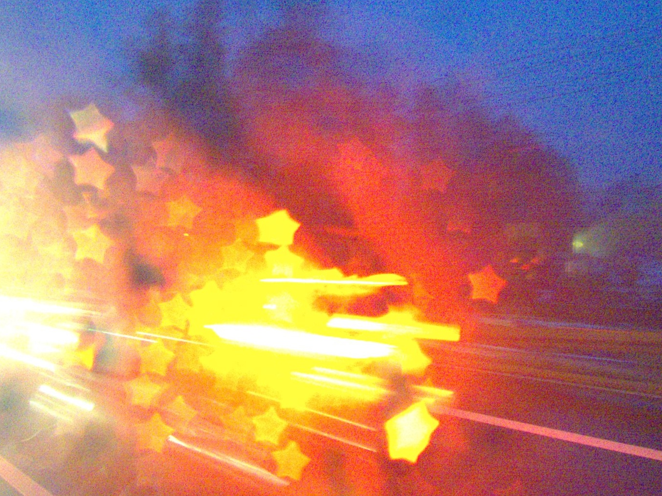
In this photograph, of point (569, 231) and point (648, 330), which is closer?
point (648, 330)

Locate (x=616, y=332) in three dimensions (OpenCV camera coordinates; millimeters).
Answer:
(3813, 1103, 6607)

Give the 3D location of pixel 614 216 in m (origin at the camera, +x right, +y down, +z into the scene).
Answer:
(39.10, -4.16, 68.62)

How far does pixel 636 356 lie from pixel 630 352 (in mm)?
144

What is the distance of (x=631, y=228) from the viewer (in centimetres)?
6739

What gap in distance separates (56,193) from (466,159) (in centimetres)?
4329

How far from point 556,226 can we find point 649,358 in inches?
1902

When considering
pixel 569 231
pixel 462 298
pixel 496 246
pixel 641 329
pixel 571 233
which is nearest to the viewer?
pixel 641 329

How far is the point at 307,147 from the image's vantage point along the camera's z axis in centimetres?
223

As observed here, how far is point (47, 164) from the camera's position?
50.9 meters

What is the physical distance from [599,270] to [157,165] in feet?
200

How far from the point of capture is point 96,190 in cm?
5340

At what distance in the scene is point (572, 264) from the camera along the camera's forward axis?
53.2 m

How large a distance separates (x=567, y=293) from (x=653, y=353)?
71172 millimetres

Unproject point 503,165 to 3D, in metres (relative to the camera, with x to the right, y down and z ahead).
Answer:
(7.31, -3.39, 20.95)

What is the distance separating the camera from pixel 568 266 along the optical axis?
52857mm

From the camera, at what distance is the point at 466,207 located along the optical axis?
22.6 m

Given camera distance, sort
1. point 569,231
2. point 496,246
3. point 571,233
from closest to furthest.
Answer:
point 496,246 < point 569,231 < point 571,233

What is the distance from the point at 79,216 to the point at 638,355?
53.2m

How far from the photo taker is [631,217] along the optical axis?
223 feet

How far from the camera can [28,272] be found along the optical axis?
52676mm

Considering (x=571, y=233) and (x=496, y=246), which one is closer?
(x=496, y=246)
